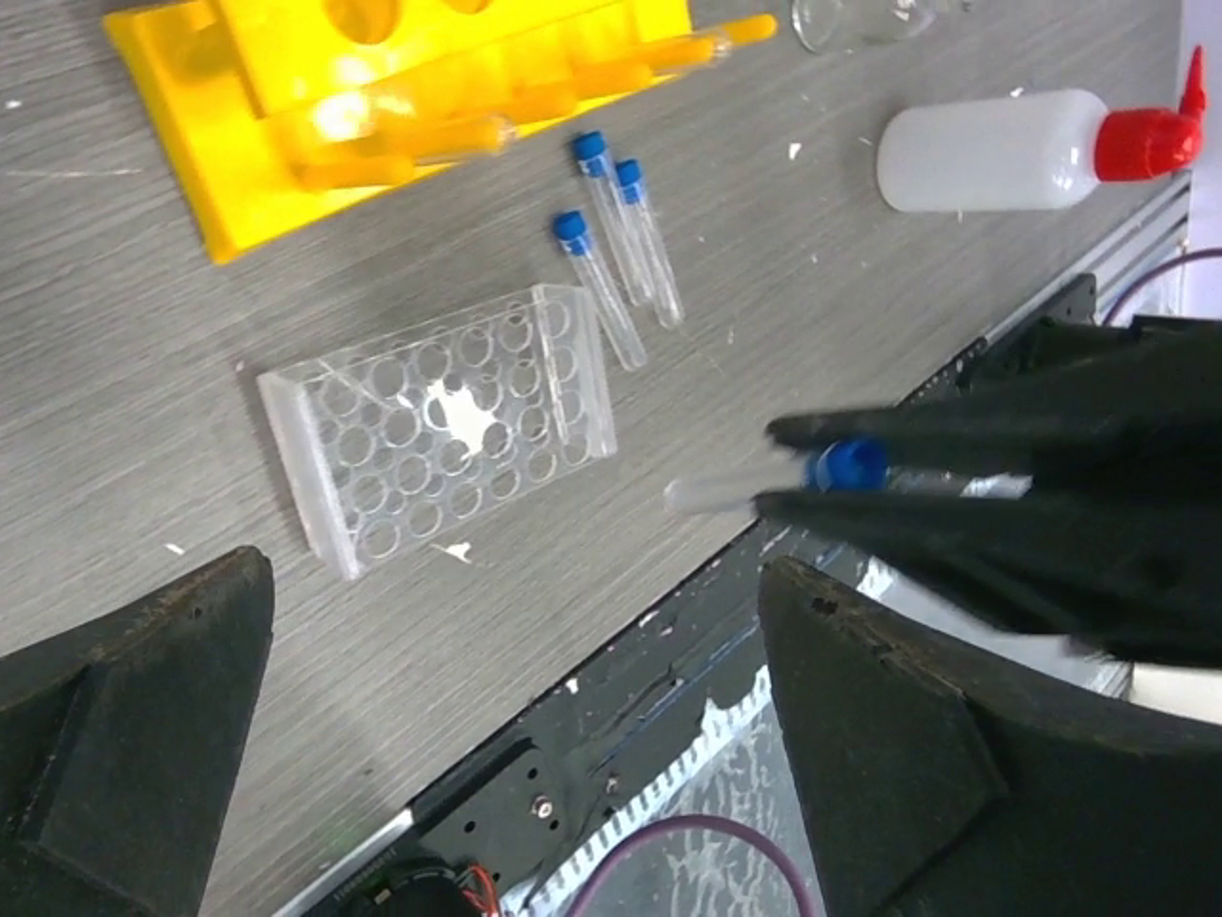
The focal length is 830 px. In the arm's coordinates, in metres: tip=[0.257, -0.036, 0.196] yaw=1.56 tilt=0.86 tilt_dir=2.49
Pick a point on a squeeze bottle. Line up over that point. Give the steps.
Squeeze bottle: pixel (995, 153)
Going straight down, the gripper lands at: (227, 420)
Offset right in the image ≈ 0.388 m
Offset up in the image ≈ 0.114 m
Image right, in the arm's axes = (cos(yaw), sin(yaw)) = (cos(1.56), sin(1.56)) = (0.011, 1.000)
Image up, in the arm's axes = (-sin(yaw), cos(yaw)) = (-1.000, 0.011)
Move = offset right * image right + offset up * image up = 0.388 * (0.011, 1.000) + 0.114 * (-1.000, 0.011) = (-0.110, 0.389) m
Target = tip + move = (0.257, -0.036) + (-0.110, 0.389) = (0.147, 0.353) m
Distance to move = sqrt((-0.110)^2 + 0.389^2) = 0.404 m
Lined up before moving (within 0.02 m)? 0.404 >= 0.02, so no
